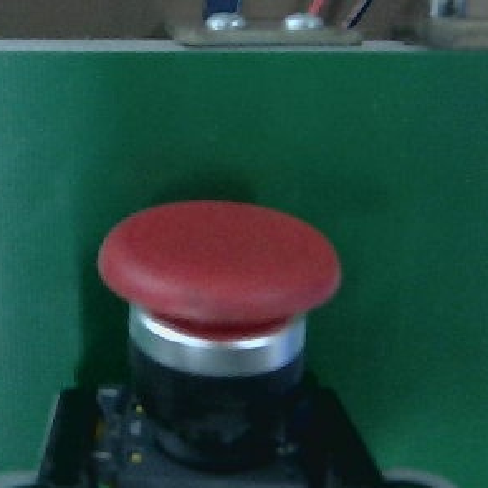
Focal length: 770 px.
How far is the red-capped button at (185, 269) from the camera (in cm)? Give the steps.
True size ≈ 4.1 cm
Opposite edges: (100, 269), (339, 269)
Size in the image = 339 − 100 = 239 px
Distance = focal length × true size / size in the image = 770 × 4.1 / 239 = 13.2 cm
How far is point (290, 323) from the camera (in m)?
0.13
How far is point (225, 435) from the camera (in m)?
0.13
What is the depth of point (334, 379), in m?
0.15
